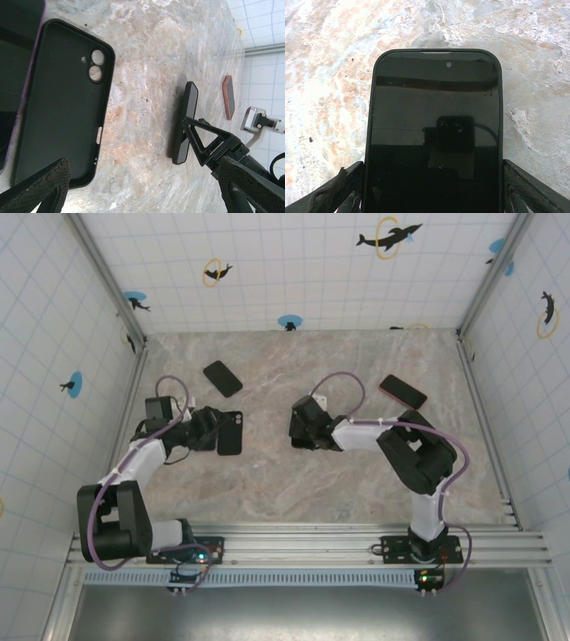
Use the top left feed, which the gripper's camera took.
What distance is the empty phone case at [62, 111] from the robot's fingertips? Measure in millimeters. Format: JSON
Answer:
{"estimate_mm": 100}
